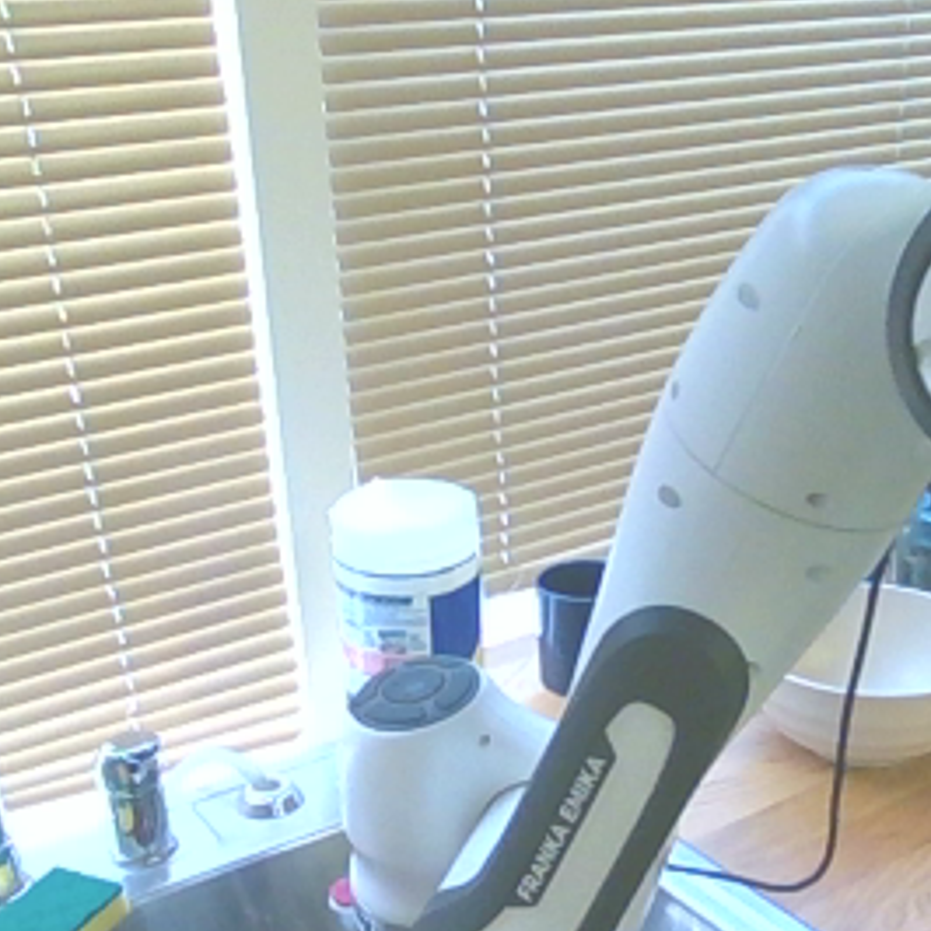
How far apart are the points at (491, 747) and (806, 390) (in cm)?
26.7
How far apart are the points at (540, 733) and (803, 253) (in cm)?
29.5
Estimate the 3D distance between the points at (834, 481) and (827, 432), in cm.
2.0
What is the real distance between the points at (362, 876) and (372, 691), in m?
0.11
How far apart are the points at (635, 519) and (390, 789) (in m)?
0.21
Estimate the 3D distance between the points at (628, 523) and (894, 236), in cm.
15.0
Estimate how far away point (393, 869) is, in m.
0.72
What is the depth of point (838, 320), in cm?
47.6
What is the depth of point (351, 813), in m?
0.72
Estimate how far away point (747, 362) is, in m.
0.50
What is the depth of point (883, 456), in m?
0.50
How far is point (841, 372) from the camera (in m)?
0.48
